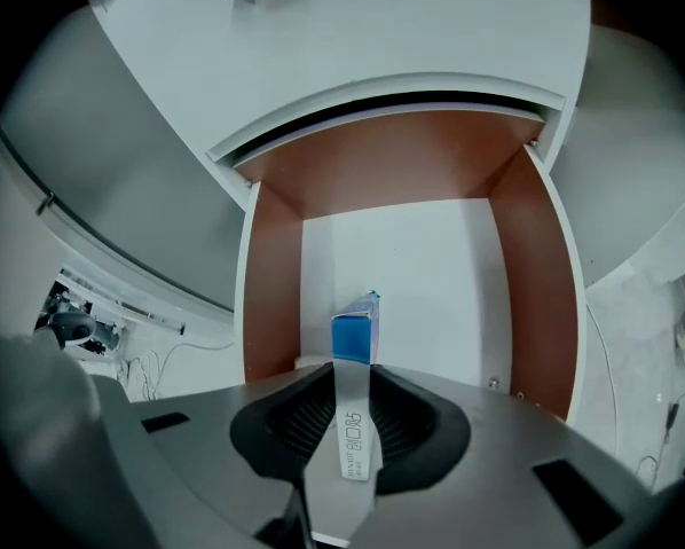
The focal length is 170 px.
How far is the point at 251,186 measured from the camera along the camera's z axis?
0.176 m

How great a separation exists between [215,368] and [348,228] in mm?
799

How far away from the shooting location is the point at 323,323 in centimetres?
22.4

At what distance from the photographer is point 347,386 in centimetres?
10.2

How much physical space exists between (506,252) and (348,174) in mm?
220

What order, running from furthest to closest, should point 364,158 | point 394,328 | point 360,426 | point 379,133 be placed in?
1. point 394,328
2. point 364,158
3. point 379,133
4. point 360,426

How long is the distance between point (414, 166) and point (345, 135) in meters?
0.084

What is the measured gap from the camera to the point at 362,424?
0.099 m

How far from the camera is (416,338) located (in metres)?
0.189

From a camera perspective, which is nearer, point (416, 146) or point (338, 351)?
point (338, 351)

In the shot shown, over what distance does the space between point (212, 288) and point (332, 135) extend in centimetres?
60.1

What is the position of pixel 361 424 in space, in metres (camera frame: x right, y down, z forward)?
(0.012, 0.107, 0.099)

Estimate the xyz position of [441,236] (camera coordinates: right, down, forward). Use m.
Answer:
(0.127, -0.049, 0.201)

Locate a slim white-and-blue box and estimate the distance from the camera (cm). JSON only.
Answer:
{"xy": [354, 337], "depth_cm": 10.2}

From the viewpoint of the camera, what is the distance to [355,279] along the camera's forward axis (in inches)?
8.75

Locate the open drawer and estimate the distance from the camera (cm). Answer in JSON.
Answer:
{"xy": [440, 252], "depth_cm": 19.8}

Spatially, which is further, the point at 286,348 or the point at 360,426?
the point at 286,348

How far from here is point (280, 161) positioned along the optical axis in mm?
149

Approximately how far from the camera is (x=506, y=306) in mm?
163
